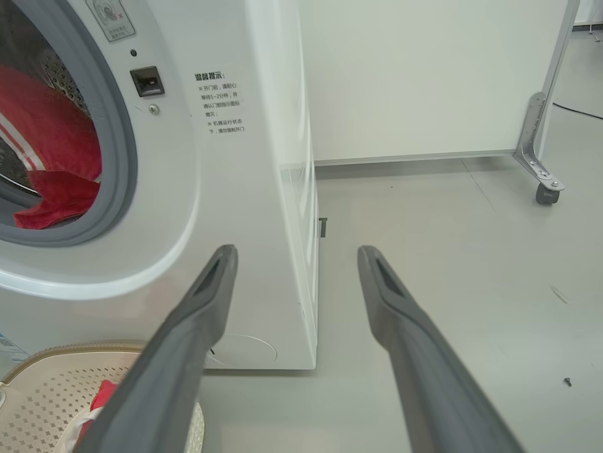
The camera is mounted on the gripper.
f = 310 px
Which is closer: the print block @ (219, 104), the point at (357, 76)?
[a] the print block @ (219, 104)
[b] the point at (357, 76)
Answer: [a] the print block @ (219, 104)
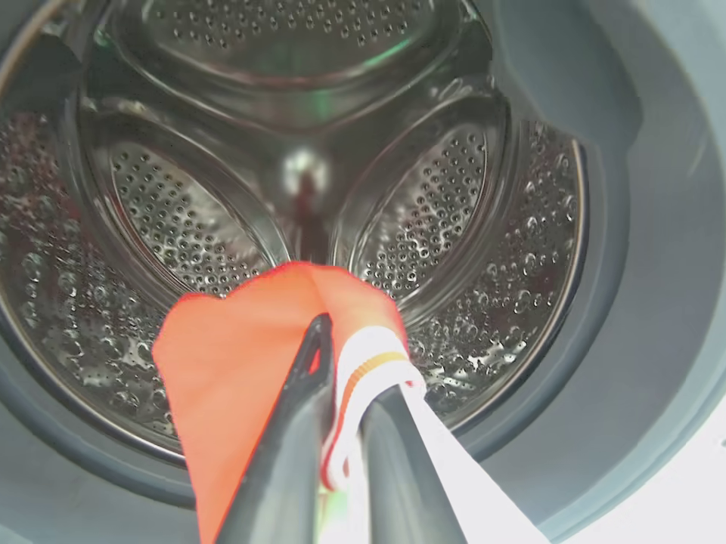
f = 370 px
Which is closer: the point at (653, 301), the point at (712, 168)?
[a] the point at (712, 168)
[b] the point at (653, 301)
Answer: [a] the point at (712, 168)
